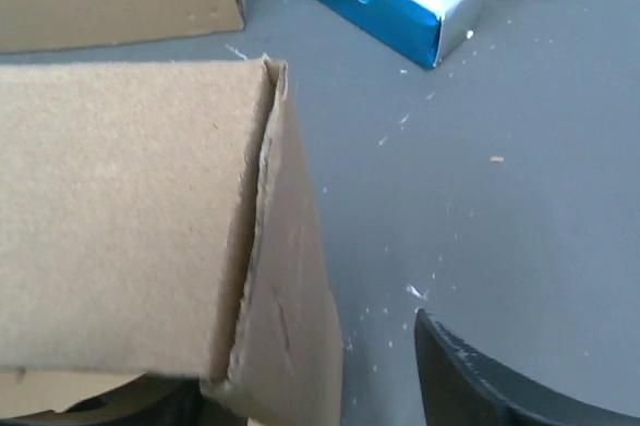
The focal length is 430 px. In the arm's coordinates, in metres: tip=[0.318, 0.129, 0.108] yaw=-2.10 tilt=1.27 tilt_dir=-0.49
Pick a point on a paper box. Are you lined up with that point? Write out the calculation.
Paper box: pixel (33, 23)
Spot straight below the gripper: (356, 366)
Gap right in the picture: about -0.238 m
Gap up in the picture: about 0.247 m
Picture right, in the arm's axes = (cos(yaw), sin(yaw)) = (cos(-2.10), sin(-2.10)) = (-0.505, -0.863)
Picture up, in the arm's axes = (-sin(yaw), cos(yaw)) = (0.863, -0.505)
Move = gap right * picture right + gap up * picture up = -0.238 * (-0.505, -0.863) + 0.247 * (0.863, -0.505) = (0.333, 0.081) m
Target = tip + move = (0.318, 0.129) + (0.333, 0.081) = (0.651, 0.210) m
Distance to move = sqrt(0.333^2 + 0.081^2) = 0.343 m
Lined up (within 0.02 m)? 0.343 >= 0.02, so no
